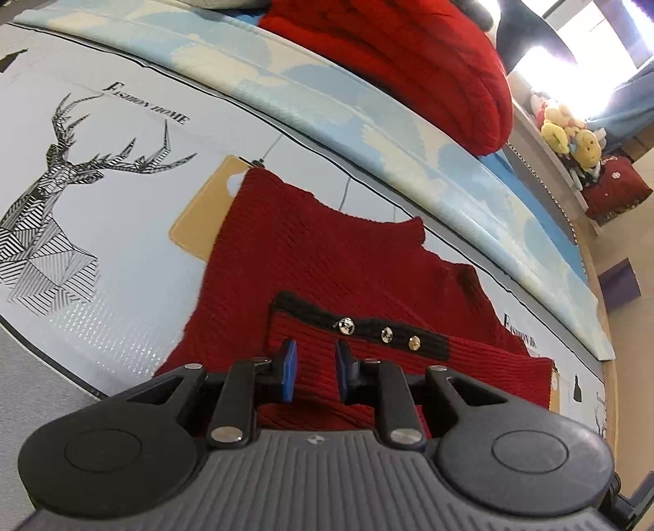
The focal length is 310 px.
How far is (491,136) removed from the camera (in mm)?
499

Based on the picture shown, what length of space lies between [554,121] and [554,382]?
1047 millimetres

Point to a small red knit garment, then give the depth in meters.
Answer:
[327,261], 0.240 meters

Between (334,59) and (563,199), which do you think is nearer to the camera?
(334,59)

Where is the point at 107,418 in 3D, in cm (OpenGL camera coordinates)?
(-5.2, -3.6, -5.6)

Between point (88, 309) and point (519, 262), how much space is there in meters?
0.604

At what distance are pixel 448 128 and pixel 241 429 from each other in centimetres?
63.5

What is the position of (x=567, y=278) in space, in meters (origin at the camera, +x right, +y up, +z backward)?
(0.713, -0.014, -0.653)

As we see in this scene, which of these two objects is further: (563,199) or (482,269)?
(563,199)

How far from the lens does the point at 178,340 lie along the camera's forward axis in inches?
7.31

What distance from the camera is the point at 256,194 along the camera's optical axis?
23.7 cm

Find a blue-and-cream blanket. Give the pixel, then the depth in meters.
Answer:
(368,122), 0.414 meters

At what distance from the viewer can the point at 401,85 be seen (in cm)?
48.4

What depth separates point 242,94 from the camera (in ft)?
1.030

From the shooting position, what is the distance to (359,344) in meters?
0.209

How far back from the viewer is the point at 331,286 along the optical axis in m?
0.230

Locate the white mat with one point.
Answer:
(102, 229)

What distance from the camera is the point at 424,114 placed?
20.43 inches

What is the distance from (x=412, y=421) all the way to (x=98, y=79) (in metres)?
0.416

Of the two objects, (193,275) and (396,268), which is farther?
(396,268)
